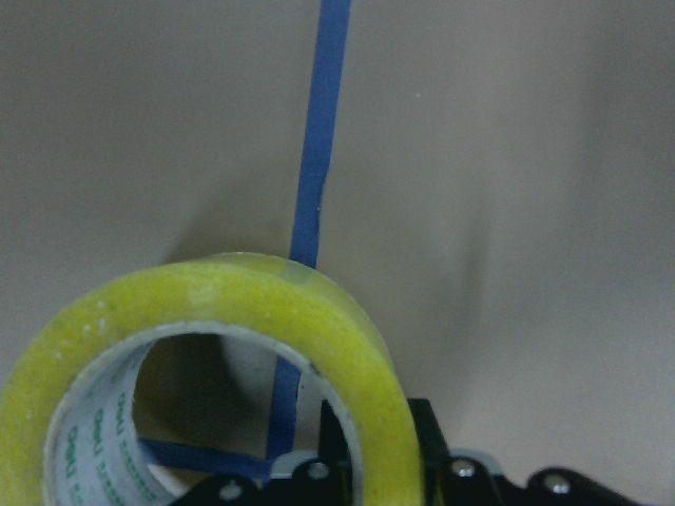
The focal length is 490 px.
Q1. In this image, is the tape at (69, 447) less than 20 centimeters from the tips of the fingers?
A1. Yes.

